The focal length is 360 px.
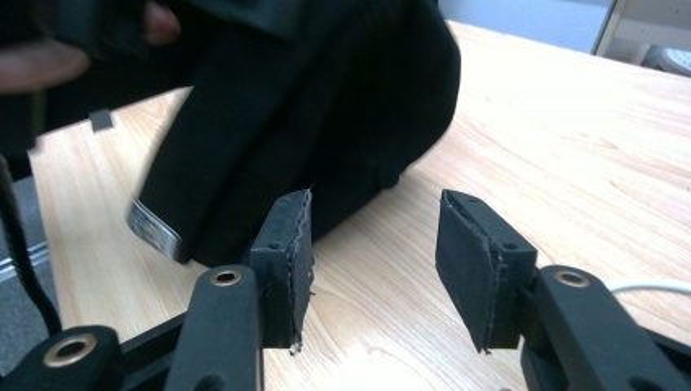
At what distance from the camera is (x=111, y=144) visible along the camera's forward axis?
0.361 meters

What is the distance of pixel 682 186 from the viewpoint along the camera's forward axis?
0.261 metres

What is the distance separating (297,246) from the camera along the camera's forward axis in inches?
3.07

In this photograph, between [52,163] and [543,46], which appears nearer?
[52,163]

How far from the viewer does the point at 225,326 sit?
0.184 ft

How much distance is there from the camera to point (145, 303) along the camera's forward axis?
0.713 feet

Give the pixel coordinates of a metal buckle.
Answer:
(154, 228)

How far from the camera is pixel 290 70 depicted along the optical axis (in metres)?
0.157

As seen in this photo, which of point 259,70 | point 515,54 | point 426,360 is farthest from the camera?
point 515,54

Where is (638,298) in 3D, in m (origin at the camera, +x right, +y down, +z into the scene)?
(0.165, 0.059, 0.198)

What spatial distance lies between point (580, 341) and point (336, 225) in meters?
0.205

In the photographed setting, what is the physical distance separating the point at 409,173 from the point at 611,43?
132.6cm

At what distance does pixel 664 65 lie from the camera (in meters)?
1.425

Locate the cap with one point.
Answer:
[326, 105]

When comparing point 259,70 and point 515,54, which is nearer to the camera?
point 259,70

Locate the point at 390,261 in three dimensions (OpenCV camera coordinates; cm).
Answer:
(2.9, 4.3, 23.0)

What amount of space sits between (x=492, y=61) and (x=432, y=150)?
0.218 m

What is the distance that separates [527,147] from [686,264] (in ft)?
0.447

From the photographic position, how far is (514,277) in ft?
0.233
